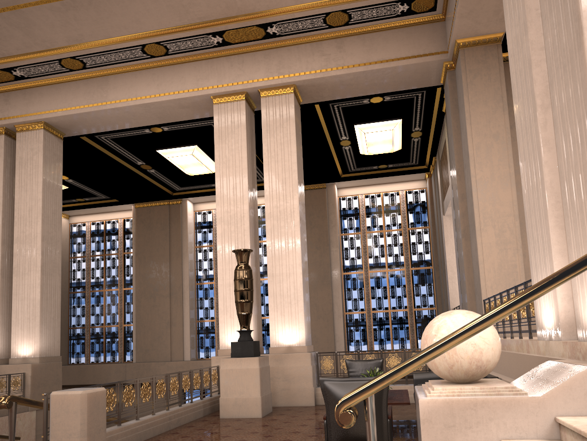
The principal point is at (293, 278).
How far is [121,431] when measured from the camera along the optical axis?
6036mm

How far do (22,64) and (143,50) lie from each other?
2.69 m

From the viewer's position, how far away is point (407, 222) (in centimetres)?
1683

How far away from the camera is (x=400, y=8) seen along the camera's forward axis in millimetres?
9395

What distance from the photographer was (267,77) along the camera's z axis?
33.6 feet

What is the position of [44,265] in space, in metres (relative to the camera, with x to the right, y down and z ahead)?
(-5.50, -0.30, 11.17)

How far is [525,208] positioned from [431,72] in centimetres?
646

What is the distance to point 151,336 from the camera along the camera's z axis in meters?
17.5

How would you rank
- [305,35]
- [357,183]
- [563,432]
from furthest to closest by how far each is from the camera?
1. [357,183]
2. [305,35]
3. [563,432]

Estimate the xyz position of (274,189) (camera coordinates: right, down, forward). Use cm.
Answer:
(-39, -179, 1013)

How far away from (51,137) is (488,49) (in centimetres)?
948

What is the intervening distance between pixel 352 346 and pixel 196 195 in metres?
7.45

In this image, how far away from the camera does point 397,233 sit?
16.9m

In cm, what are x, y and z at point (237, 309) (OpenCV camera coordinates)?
(-95, 52, 859)

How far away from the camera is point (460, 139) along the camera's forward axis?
9489 mm

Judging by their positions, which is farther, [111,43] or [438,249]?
[438,249]

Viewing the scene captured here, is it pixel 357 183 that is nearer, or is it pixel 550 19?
pixel 550 19

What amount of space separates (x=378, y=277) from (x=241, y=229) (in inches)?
305

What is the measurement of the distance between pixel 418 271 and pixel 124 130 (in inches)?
389

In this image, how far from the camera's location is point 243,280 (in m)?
8.57

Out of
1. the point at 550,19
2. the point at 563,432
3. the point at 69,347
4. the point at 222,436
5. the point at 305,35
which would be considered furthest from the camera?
the point at 69,347

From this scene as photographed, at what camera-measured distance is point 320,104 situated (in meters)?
11.5

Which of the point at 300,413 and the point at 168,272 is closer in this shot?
the point at 300,413
